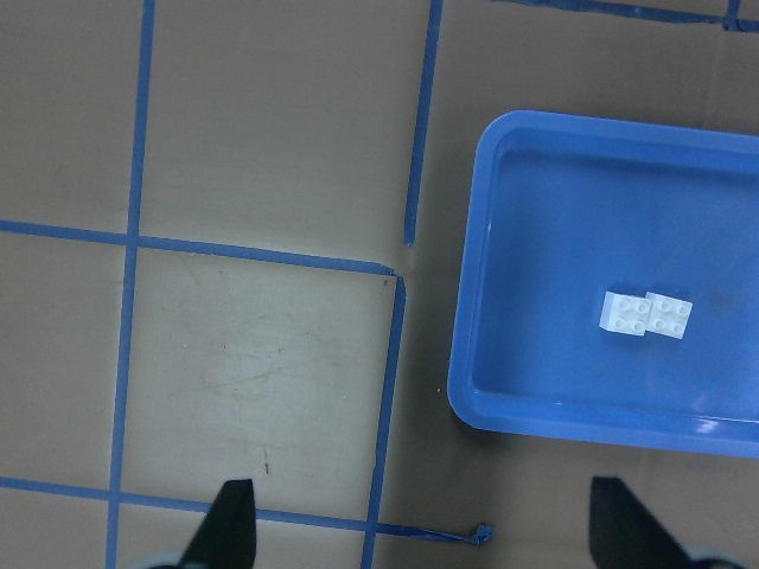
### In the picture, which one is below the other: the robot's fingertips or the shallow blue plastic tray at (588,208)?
the robot's fingertips

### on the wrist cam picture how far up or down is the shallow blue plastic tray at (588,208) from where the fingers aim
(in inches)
up 3.6

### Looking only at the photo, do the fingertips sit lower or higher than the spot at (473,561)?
higher

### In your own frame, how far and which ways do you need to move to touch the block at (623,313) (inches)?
right 7.5, up 0.1, forward 12.1

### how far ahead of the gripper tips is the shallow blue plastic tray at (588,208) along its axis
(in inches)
12.9

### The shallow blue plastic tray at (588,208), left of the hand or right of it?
right

